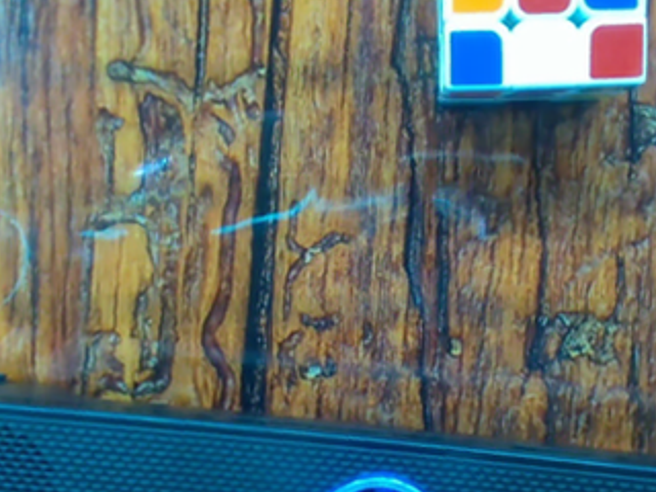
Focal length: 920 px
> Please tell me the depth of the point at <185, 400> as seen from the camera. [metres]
About 0.328 m
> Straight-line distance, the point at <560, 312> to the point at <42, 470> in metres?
About 0.173 m
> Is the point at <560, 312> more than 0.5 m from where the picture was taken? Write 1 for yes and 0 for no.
0
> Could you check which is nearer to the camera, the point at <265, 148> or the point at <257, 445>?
The point at <257, 445>
